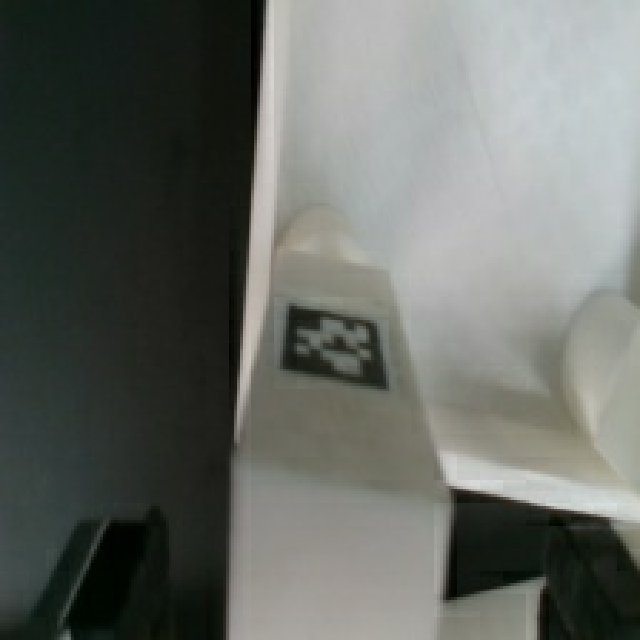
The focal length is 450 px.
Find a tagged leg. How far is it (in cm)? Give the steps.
Position in the image: (338, 430)
Edges: (244, 425), (424, 425)
Size in pixels = 424 - 244 = 180 px
Actual size ≈ 2.8 cm
Distance from the camera = focal length × actual size / size in pixels = 450 × 2.8 / 180 = 7.0 cm
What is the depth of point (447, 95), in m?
0.157
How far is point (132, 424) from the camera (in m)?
0.165
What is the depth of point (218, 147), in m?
0.152
